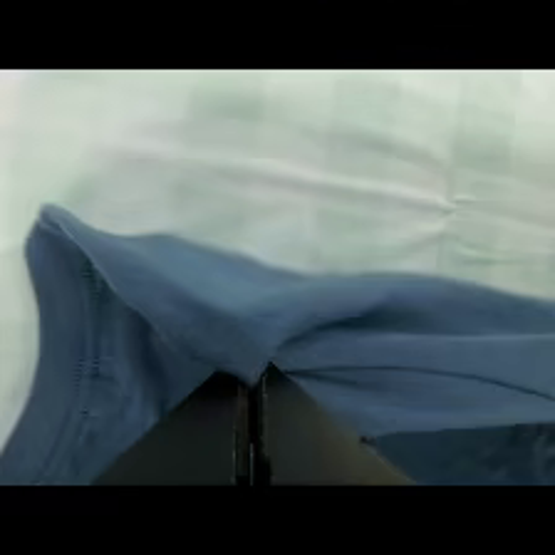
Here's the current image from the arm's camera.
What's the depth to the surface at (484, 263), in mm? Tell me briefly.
The distance from the camera to the surface at (484, 263) is 352 millimeters.
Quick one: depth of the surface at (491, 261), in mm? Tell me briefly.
From where the picture was taken, the surface at (491, 261) is about 353 millimeters away.
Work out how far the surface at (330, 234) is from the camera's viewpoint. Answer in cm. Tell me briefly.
The surface at (330, 234) lies at roughly 32.3 centimeters from the camera.
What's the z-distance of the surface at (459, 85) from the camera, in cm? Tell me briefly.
Looking through the camera, the surface at (459, 85) is about 34.1 centimeters away.
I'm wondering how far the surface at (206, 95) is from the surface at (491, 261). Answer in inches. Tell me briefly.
Taking depth into account, the surface at (491, 261) and the surface at (206, 95) are 7.5 inches apart.
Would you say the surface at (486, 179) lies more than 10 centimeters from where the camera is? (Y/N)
Y
